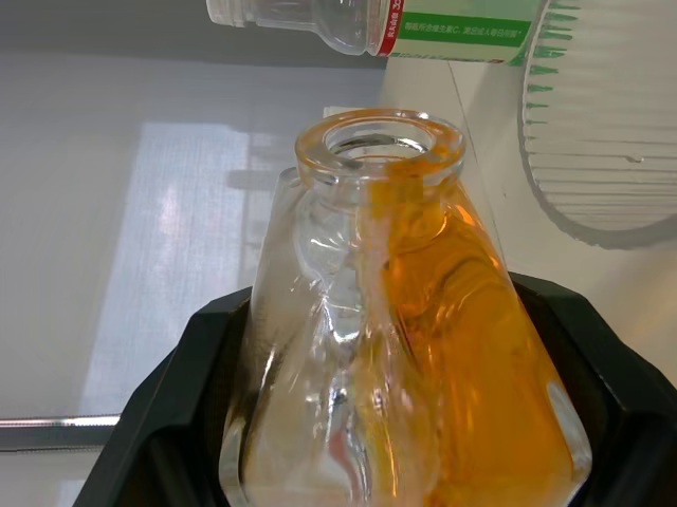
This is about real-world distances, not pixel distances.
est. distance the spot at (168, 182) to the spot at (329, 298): 0.844 m
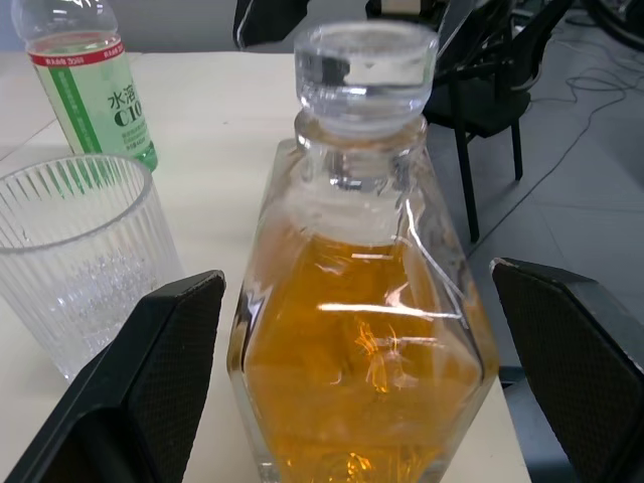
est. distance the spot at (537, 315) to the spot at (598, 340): 0.015 m
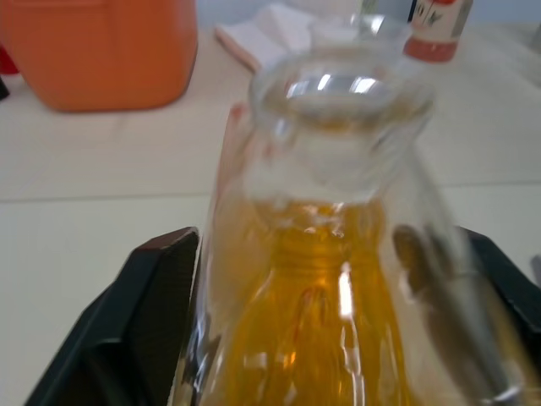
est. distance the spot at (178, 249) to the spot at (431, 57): 0.453 m
